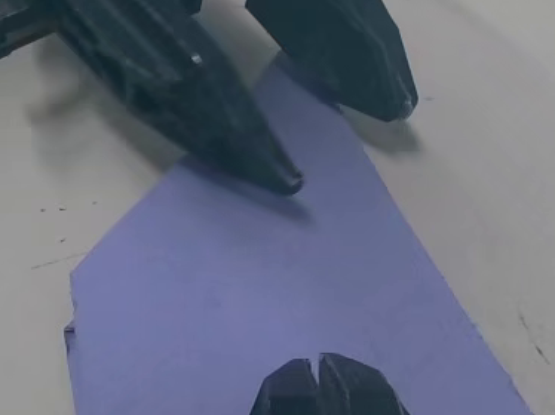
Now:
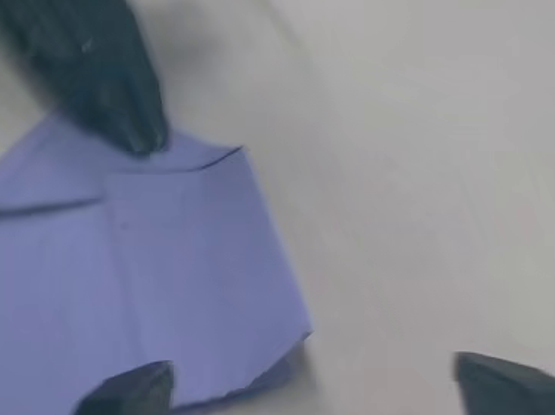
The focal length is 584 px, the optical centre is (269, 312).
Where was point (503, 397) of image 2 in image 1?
on the gripper
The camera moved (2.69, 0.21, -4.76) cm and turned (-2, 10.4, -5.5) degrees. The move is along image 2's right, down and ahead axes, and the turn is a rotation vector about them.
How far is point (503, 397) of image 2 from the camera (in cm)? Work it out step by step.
In image 1: it moves with the camera, so can't triangulate
Depth: about 8.5 cm
